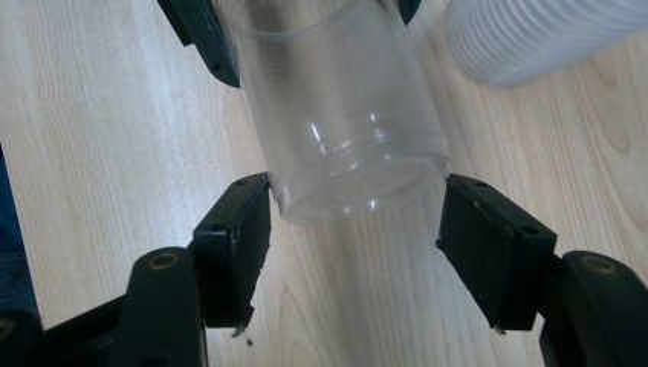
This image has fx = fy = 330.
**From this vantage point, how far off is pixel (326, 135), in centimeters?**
8.2 centimeters.

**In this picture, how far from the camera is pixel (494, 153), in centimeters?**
19.8 centimeters.

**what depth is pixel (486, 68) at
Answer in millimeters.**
180 millimeters.

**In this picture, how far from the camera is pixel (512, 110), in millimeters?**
199 millimeters.

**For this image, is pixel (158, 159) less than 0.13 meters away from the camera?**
Nope.

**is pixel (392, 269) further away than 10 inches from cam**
Nope.

